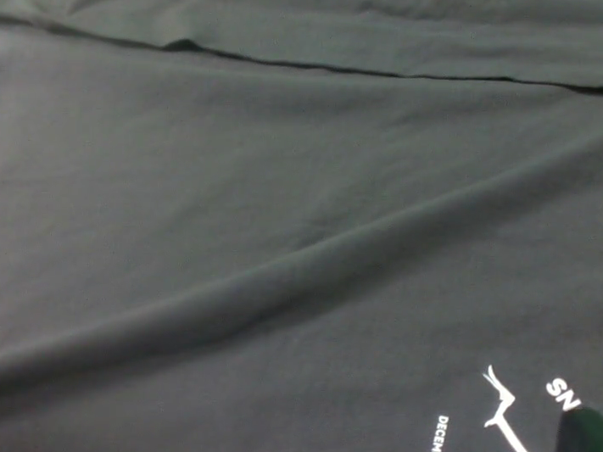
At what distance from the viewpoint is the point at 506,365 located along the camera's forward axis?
348mm

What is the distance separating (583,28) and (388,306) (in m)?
0.23

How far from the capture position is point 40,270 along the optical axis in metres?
0.41

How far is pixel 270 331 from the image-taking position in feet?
1.23

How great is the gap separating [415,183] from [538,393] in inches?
5.36

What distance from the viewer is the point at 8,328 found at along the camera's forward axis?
394mm

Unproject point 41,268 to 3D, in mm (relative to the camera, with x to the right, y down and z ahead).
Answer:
(-137, 23, 415)

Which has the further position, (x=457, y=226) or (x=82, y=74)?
(x=82, y=74)

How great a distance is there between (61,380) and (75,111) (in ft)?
0.61

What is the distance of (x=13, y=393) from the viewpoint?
1.220 feet

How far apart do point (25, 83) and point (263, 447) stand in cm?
30.1

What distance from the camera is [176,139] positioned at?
463mm

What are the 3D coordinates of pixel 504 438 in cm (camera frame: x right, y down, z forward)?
(8.8, 9.3, 32.7)

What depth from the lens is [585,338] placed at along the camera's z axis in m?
0.35

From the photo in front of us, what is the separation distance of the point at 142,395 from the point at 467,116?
23.7 centimetres

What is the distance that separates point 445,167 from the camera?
16.70 inches

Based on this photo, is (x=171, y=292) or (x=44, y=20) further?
(x=44, y=20)

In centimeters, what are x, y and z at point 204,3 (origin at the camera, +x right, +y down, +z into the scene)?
(-6.6, -15.2, 54.1)

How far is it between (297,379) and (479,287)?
0.330 feet

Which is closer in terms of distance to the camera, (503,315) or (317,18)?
(503,315)

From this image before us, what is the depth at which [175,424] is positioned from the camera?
0.35 m
